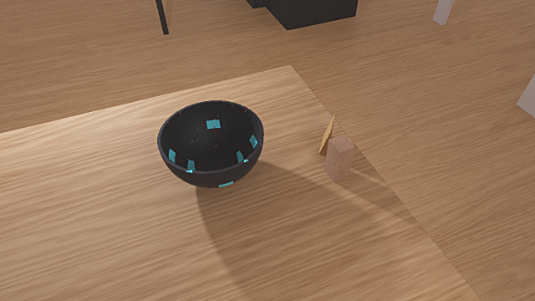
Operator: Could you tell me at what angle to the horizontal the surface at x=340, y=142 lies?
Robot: 0 deg
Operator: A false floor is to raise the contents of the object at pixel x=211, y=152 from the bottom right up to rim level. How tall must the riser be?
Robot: 7.8 cm
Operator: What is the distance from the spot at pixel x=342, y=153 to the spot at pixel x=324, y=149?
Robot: 8.1 cm
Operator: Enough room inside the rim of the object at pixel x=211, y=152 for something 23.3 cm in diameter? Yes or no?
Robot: no
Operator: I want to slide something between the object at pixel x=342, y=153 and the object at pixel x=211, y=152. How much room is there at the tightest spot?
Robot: 9.8 cm
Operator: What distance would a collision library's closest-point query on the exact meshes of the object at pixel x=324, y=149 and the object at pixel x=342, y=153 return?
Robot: 2.5 cm
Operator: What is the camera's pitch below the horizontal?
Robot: 46 deg
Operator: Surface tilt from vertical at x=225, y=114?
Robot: 13 deg
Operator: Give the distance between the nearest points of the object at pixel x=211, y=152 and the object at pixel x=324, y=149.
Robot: 10.8 cm
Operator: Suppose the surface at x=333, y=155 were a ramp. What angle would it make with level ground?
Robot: 90 deg
